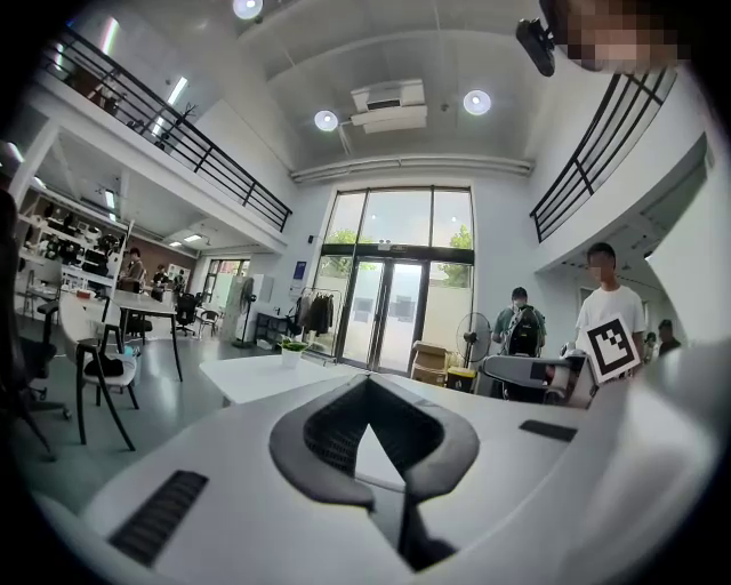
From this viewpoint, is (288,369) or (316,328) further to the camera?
(316,328)

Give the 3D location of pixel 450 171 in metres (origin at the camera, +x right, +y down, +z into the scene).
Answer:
(1.989, -2.875, 3.357)

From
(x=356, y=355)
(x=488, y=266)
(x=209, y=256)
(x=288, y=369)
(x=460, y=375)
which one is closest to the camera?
(x=288, y=369)

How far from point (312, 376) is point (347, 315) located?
114.81 inches

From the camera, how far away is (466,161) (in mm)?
2989

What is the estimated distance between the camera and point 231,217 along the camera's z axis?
107.02 inches

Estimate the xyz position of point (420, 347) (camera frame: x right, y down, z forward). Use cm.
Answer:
(88.9, 89.5, 268.2)

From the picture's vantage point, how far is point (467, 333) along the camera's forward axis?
250.1 centimetres

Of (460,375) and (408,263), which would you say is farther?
(408,263)

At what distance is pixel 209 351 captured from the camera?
2465 millimetres

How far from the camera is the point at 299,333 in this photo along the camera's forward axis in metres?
3.542

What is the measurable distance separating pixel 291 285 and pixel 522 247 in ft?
16.408

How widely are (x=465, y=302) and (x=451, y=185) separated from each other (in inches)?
110.69

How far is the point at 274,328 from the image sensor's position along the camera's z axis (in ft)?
11.942

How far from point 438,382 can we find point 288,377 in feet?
7.126

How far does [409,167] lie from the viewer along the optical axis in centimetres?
356.5

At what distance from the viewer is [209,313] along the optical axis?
12.907 feet

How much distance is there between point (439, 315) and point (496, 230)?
208.3 cm

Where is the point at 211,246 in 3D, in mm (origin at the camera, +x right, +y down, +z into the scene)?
(-5297, -1616, 4650)

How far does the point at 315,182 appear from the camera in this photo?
175.84 inches

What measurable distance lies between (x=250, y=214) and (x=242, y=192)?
2.068ft

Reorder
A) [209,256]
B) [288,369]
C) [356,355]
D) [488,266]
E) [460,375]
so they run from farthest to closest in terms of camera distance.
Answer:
[209,256] → [356,355] → [488,266] → [460,375] → [288,369]

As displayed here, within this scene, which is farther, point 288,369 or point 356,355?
point 356,355
